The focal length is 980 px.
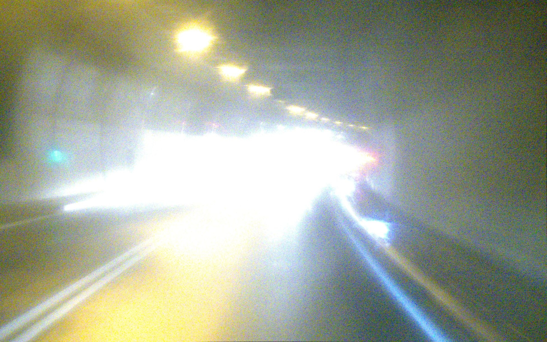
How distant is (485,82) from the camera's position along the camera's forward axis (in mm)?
14725

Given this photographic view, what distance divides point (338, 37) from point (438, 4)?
11943 mm

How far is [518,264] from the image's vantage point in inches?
463

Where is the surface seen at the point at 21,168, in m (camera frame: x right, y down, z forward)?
(-6.74, 0.02, 26.30)

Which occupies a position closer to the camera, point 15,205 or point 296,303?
point 296,303

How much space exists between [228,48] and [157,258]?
1881 cm

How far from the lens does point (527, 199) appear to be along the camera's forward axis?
1197 centimetres

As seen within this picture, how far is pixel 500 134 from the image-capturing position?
1411 centimetres

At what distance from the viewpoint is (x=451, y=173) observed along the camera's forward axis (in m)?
17.8

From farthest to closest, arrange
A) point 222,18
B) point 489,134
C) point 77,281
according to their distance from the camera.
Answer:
1. point 222,18
2. point 489,134
3. point 77,281

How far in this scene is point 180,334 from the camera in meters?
8.14

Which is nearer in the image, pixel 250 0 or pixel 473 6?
pixel 473 6

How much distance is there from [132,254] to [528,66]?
248 inches

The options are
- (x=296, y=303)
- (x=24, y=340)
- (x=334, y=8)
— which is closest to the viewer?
(x=24, y=340)

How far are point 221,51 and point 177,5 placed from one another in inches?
403

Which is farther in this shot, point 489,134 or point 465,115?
point 465,115

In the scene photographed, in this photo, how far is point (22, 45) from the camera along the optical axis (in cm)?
2651

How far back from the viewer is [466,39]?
16.1 m

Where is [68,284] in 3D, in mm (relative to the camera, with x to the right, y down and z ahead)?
(-2159, 1231, 10375)

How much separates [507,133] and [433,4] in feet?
17.2

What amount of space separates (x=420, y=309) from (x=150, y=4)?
43.5 feet

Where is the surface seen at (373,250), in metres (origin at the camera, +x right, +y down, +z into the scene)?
(1.63, 1.31, 15.63)

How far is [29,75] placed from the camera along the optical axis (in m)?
26.7
